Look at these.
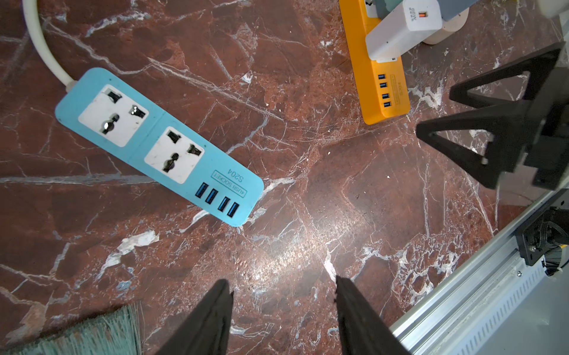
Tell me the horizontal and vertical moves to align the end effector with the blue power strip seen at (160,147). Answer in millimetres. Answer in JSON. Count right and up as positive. {"right_mm": -99, "up_mm": 35}
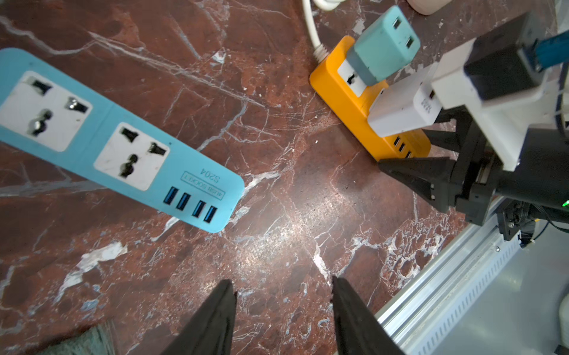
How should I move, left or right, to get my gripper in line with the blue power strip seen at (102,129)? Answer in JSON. {"value": "left"}
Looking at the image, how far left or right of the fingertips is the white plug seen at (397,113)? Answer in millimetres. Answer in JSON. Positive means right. {"right_mm": 99}
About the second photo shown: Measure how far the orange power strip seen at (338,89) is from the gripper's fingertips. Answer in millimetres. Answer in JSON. {"value_mm": 174}
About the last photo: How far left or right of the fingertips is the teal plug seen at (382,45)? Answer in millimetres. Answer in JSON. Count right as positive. {"right_mm": 82}
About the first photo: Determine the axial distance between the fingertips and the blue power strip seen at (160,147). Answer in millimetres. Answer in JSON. {"value_mm": 92}
